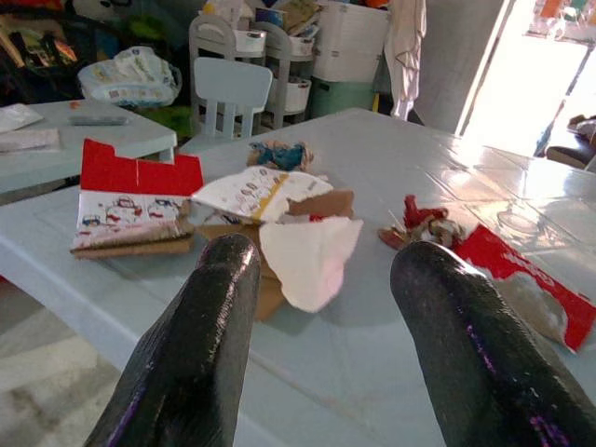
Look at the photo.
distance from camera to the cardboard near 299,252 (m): 0.26
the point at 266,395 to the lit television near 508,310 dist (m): Not in view
